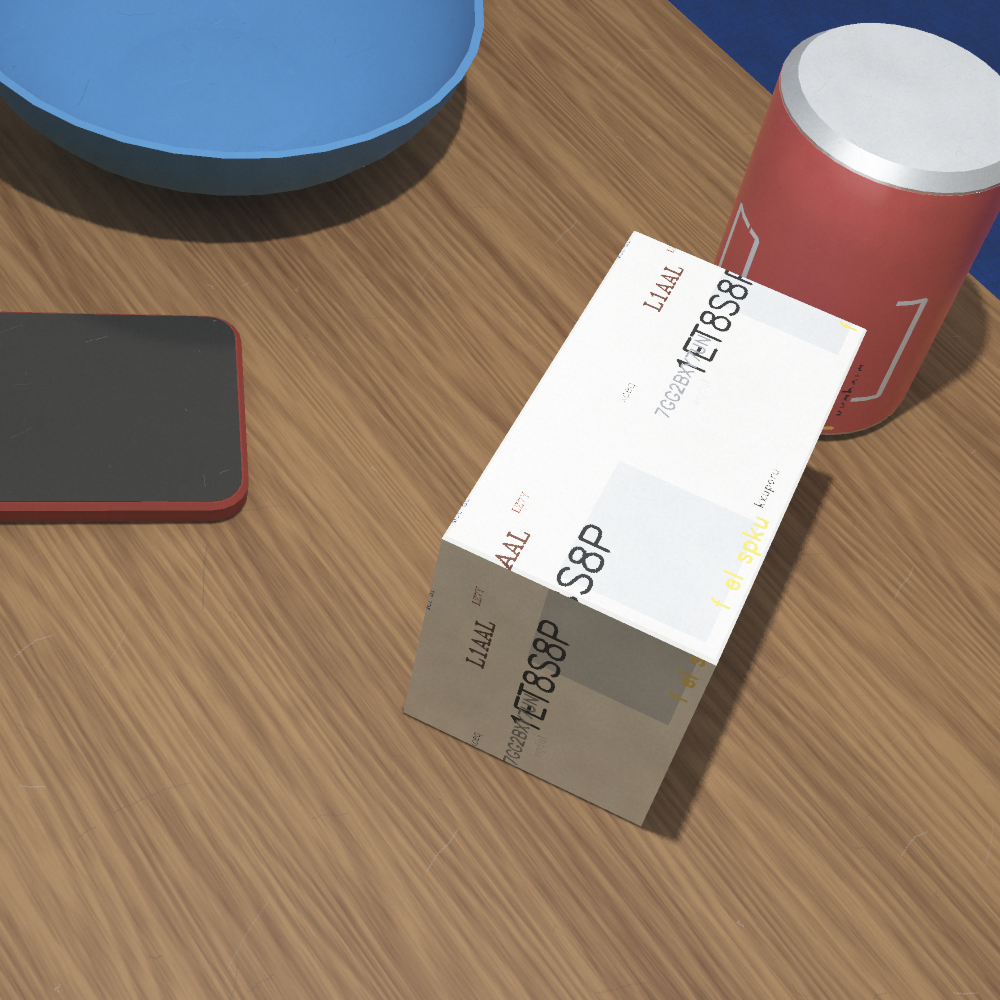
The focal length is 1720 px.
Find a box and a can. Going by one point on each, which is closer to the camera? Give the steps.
Box: pixel (626, 524), depth: about 41.5 cm
Can: pixel (871, 196), depth: about 47.5 cm
Compare the depths: 41.5 < 47.5
Closer: box
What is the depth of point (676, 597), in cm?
40.4
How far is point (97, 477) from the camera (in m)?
0.487
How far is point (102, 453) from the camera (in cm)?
49.3
